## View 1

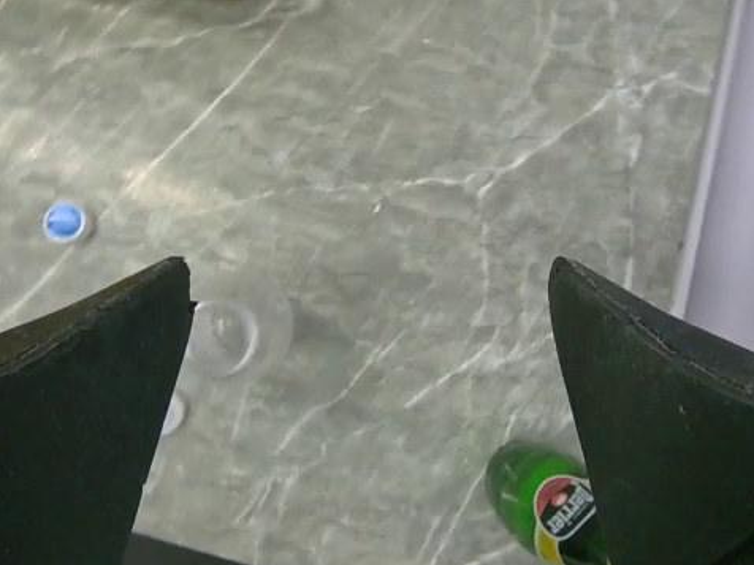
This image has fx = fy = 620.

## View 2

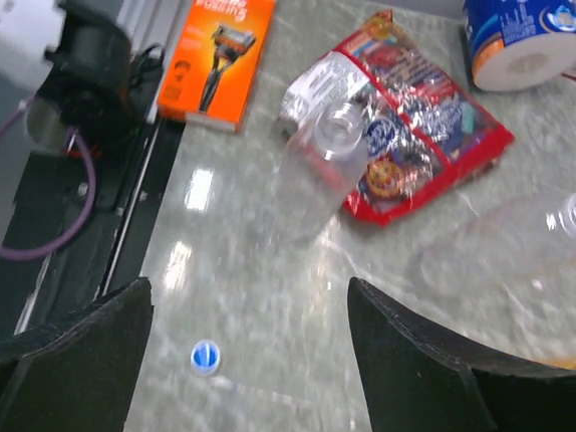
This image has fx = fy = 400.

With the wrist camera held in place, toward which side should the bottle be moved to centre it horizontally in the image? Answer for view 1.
left
